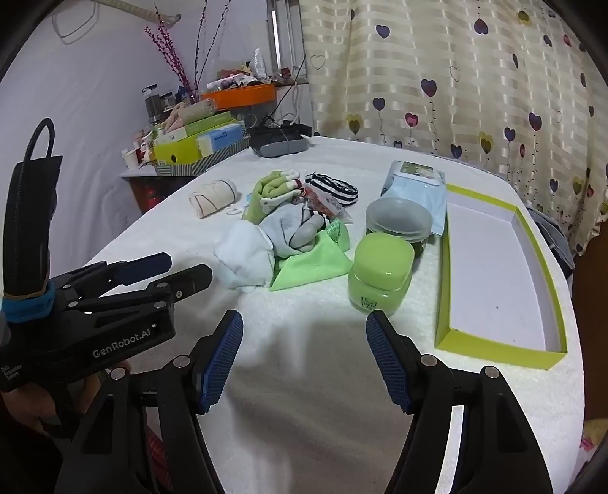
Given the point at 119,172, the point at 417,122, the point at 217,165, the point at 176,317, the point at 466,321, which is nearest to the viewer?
the point at 466,321

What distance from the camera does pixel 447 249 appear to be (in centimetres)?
21.9

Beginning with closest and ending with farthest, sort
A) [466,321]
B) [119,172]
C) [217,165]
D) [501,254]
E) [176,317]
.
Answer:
1. [466,321]
2. [176,317]
3. [501,254]
4. [217,165]
5. [119,172]

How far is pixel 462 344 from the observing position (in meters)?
0.147

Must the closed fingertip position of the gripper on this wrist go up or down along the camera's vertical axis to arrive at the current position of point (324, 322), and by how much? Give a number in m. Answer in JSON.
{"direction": "down", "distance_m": 0.024}

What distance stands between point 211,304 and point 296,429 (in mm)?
148

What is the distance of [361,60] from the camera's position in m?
0.531

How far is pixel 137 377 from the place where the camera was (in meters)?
0.063

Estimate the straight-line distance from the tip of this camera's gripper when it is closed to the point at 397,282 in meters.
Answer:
0.082

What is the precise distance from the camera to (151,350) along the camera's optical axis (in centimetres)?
18.2

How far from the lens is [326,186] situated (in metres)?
0.320

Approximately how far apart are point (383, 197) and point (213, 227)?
243 mm

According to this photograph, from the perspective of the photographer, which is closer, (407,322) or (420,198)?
(407,322)

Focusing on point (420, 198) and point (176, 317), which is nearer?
point (176, 317)

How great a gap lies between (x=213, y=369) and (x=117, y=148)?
4.081 feet

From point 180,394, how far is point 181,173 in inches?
26.04

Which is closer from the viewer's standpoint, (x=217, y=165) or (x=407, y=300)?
(x=407, y=300)

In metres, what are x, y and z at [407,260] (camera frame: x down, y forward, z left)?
(0.005, 0.170, -0.082)

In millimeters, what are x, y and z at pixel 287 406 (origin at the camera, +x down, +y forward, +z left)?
(112, 146, 11)

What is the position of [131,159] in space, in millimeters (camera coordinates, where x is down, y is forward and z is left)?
(-451, 814, 803)

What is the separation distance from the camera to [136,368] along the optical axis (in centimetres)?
16.5

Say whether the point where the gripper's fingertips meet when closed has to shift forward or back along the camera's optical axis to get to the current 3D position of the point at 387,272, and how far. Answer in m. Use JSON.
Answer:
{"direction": "forward", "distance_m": 0.036}

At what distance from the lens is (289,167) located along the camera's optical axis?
483 mm

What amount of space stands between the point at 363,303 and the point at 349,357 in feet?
0.157

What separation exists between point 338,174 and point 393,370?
41.5cm

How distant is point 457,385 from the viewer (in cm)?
6.1

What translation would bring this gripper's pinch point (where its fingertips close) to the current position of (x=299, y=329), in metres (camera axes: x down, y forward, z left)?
(0.029, 0.069, 0.004)
